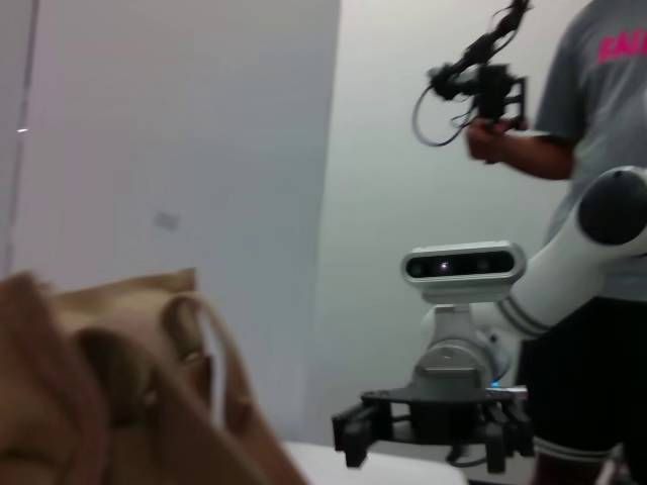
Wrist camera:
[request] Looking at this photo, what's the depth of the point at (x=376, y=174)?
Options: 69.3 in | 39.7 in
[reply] 69.3 in
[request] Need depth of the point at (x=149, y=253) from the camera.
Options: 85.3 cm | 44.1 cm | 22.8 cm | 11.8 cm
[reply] 85.3 cm
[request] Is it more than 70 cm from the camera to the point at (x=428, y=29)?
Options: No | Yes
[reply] Yes
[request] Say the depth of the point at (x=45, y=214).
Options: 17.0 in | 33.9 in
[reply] 33.9 in
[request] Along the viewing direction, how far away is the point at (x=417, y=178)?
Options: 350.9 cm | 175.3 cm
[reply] 175.3 cm
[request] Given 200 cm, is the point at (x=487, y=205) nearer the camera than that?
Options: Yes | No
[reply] Yes
